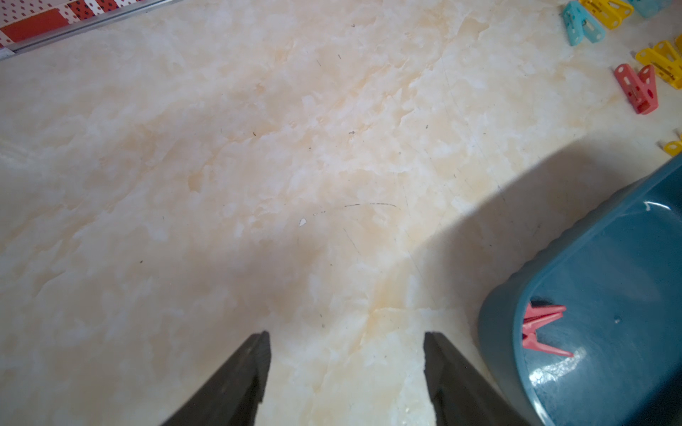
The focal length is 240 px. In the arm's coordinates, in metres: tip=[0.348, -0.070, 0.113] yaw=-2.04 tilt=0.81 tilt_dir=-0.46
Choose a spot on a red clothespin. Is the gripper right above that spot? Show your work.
Red clothespin: pixel (538, 317)
Where the gripper would land: (345, 323)
Gap right in the image ≈ 0.151 m
Gap up in the image ≈ 0.004 m
Image right, in the arm's axes = (cos(yaw), sin(yaw)) = (cos(-2.04), sin(-2.04)) = (-0.452, -0.892)
Image up, in the arm's axes = (-sin(yaw), cos(yaw)) = (0.892, -0.452)
Move = gap right × image right + gap up × image up = 0.151 × (-0.452, -0.892) + 0.004 × (0.892, -0.452) = (-0.065, -0.137) m
New position = tip + move = (0.348, -0.070) + (-0.065, -0.137) = (0.283, -0.207) m
Length of the move = √((-0.065)² + (-0.137)²) = 0.152 m
Lined up (within 0.02 m)? 0.152 ≥ 0.02, so no
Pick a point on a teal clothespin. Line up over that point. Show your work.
Teal clothespin: pixel (581, 22)
Where the gripper would land: (345, 323)
Gap right in the image ≈ 0.272 m
Gap up in the image ≈ 0.298 m
Image right, in the arm's axes = (cos(yaw), sin(yaw)) = (cos(-2.04), sin(-2.04)) = (-0.452, -0.892)
Image up, in the arm's axes = (-sin(yaw), cos(yaw)) = (0.892, -0.452)
Move = gap right × image right + gap up × image up = 0.272 × (-0.452, -0.892) + 0.298 × (0.892, -0.452) = (0.143, -0.377) m
New position = tip + move = (0.348, -0.070) + (0.143, -0.377) = (0.491, -0.447) m
Length of the move = √(0.143² + (-0.377)²) = 0.403 m
Already lined up (within 0.02 m)? 0.403 ≥ 0.02, so no
